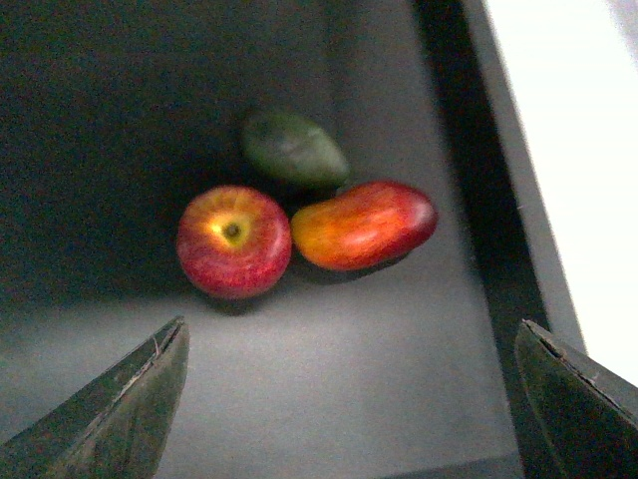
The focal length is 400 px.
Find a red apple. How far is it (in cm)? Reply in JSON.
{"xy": [233, 235], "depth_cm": 26.2}
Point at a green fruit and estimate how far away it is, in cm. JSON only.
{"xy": [286, 145], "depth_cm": 30.8}
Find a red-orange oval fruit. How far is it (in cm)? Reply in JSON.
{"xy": [380, 220], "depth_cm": 30.1}
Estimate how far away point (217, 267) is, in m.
0.253
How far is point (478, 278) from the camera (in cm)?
35.8
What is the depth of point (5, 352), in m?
0.265
